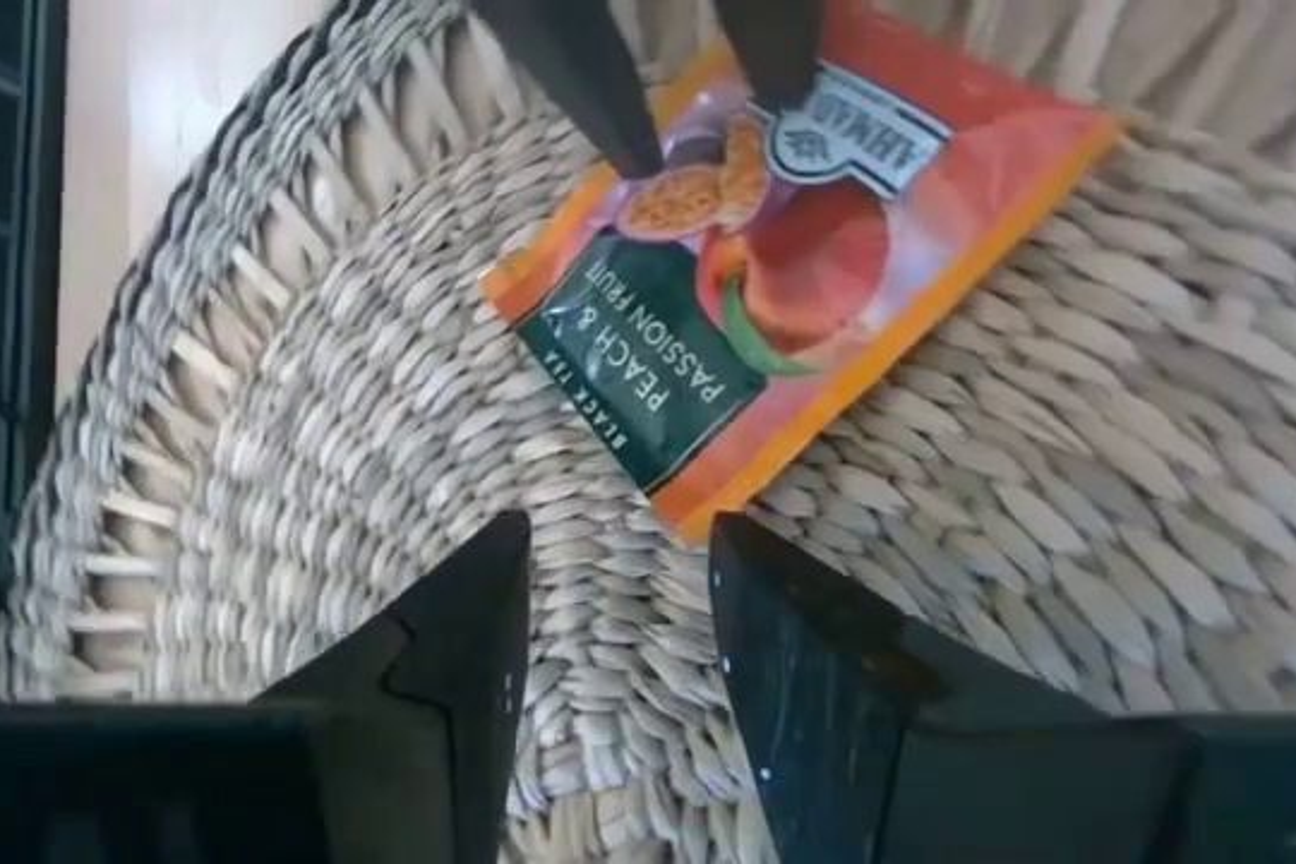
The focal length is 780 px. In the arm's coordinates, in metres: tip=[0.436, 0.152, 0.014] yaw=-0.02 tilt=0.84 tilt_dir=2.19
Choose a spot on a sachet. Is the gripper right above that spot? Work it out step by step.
Sachet: pixel (795, 241)
Spot straight below the gripper: (667, 569)
Offset right in the image ≈ 0.025 m
Offset up in the image ≈ 0.048 m
Image right, in the arm's axes = (cos(yaw), sin(yaw)) = (cos(-0.02), sin(-0.02)) = (1.000, -0.020)
Image up, in the arm's axes = (-sin(yaw), cos(yaw)) = (0.020, 1.000)
Move = offset right · image right + offset up · image up = 0.025 · (1.000, -0.020) + 0.048 · (0.020, 1.000) = (0.026, 0.048) m
New position = tip + move = (0.436, 0.152) + (0.026, 0.048) = (0.462, 0.200) m
Length of the move = √(0.026² + 0.048²) = 0.055 m
Lined up (within 0.02 m)? 0.055 ≥ 0.02, so no
